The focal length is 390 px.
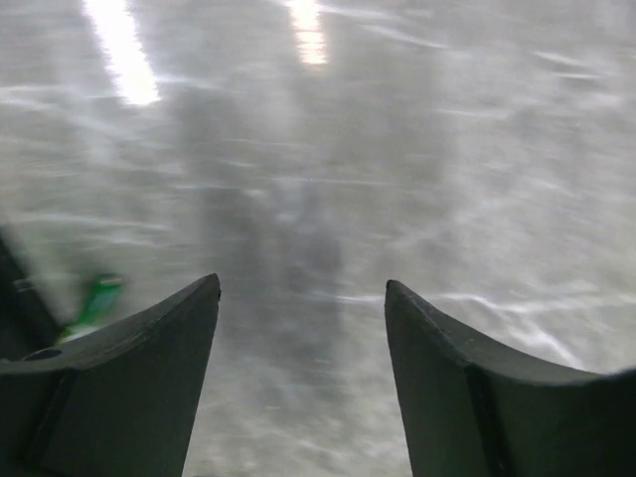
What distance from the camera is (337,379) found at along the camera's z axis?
9.33 inches

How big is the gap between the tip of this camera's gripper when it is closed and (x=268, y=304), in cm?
6.2

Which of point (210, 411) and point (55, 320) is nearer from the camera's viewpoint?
point (55, 320)

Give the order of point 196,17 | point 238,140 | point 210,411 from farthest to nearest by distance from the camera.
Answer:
point 210,411 > point 238,140 > point 196,17

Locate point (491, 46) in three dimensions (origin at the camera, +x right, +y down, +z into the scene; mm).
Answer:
(78, -87, 171)

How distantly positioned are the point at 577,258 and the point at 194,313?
226 mm

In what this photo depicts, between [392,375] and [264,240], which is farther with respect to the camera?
[392,375]

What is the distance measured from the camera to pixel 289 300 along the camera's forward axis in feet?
0.679

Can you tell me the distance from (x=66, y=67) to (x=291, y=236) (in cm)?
11.4

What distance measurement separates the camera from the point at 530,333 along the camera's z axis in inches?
9.93

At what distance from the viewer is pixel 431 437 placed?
0.298 ft

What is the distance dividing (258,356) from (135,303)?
0.236 feet

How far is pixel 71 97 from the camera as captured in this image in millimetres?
150

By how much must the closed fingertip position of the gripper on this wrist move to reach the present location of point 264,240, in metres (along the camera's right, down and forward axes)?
(-0.019, -0.018, 0.041)

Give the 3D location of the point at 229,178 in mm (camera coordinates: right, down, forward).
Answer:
(-39, -28, 174)

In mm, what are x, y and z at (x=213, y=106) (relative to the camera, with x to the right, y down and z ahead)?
(-43, -56, 160)

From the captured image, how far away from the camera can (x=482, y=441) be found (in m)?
0.064

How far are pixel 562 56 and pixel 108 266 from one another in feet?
0.766

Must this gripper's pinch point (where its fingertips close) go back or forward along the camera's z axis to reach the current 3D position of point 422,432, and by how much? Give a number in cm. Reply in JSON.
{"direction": "back", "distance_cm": 5.1}

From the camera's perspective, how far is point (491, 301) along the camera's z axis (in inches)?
9.22

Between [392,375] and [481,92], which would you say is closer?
[481,92]

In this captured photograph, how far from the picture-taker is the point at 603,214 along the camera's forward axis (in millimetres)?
222

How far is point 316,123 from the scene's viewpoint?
171mm

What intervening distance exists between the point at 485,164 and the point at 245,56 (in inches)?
4.93

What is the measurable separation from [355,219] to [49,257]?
143 mm

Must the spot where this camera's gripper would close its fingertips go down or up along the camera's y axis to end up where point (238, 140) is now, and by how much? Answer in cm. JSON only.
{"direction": "up", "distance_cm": 6.1}

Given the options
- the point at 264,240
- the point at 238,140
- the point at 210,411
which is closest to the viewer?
the point at 238,140
